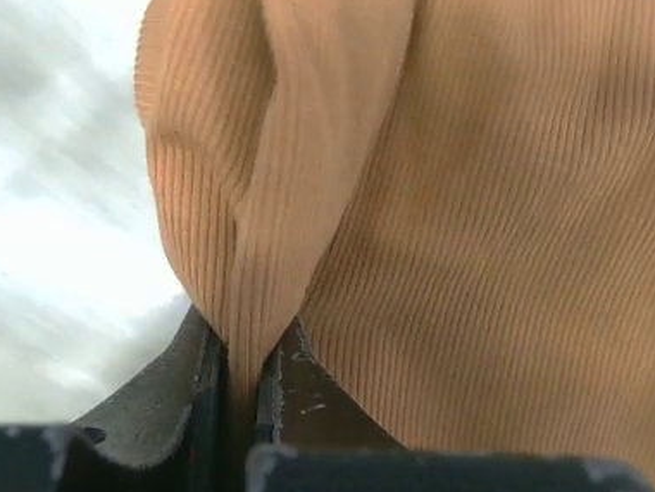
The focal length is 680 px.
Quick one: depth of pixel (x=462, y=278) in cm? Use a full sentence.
The camera's distance to pixel (x=462, y=278) comes out to 15.9 cm.
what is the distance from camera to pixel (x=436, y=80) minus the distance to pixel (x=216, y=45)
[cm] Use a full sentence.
The depth of pixel (x=436, y=80) exceeds that of pixel (x=216, y=45) by 2.8 cm.
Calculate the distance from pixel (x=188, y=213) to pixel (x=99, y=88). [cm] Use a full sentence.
The real-world distance between pixel (x=188, y=213) and pixel (x=99, y=88) is approximately 4.9 cm.
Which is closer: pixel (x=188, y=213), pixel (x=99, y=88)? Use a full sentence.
Of the two, pixel (x=188, y=213) and pixel (x=99, y=88), the one nearest the camera is pixel (x=188, y=213).
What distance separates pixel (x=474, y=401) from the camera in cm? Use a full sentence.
Measured from the camera, pixel (x=474, y=401) is 16.7 cm away.
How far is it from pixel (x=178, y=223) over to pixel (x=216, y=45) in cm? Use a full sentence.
The straight-line distance between pixel (x=178, y=223) and pixel (x=216, y=45) is 3.3 cm.
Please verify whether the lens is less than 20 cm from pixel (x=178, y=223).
Yes
